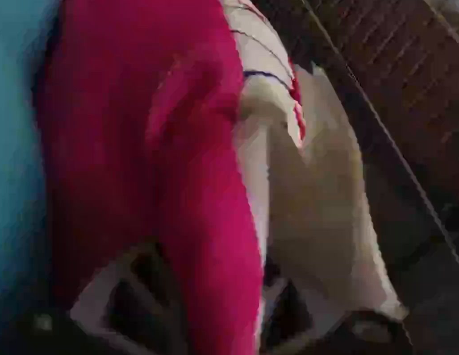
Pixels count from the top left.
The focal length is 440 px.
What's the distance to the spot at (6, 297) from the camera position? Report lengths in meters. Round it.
0.09

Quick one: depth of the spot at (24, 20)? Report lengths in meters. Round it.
0.17

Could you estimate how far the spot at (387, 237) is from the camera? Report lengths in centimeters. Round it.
37

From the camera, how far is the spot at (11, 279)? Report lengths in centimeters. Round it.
10

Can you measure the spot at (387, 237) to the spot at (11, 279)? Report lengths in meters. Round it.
0.33

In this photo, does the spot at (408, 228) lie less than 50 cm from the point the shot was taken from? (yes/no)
yes

